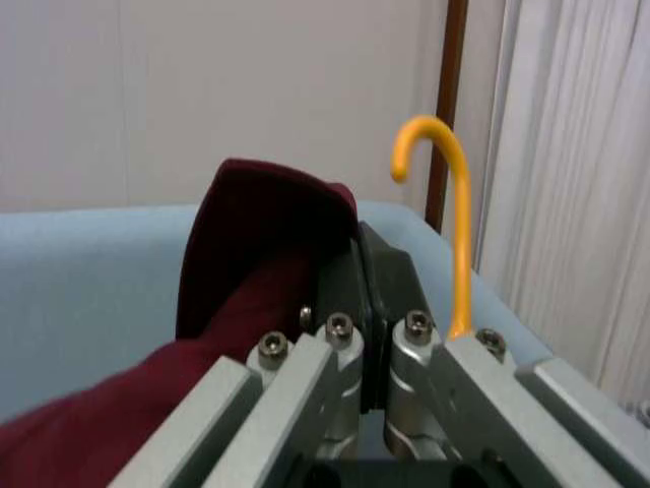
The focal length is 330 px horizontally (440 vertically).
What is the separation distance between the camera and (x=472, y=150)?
109.5 centimetres

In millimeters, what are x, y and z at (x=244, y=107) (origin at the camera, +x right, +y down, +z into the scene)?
(-165, -221, 699)

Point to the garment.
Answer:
(255, 234)

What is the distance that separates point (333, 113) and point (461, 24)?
0.388m

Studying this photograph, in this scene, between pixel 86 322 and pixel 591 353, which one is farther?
pixel 591 353

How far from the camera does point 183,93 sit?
63.3 centimetres

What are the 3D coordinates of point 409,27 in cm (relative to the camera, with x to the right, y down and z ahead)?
(23.9, -44.2, 88.7)

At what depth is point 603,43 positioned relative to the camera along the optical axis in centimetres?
85.6

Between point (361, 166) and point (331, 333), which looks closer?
point (331, 333)

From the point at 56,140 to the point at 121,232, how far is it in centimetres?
17.9

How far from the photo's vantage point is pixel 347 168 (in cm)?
87.1

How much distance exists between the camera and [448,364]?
80 mm

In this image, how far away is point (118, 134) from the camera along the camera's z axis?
0.591 meters

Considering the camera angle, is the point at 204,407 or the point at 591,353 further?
the point at 591,353

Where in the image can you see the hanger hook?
(459,224)

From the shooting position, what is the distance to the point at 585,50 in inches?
34.90

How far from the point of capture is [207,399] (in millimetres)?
72

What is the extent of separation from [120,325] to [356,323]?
51.2 cm

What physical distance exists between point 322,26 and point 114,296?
59.8 cm
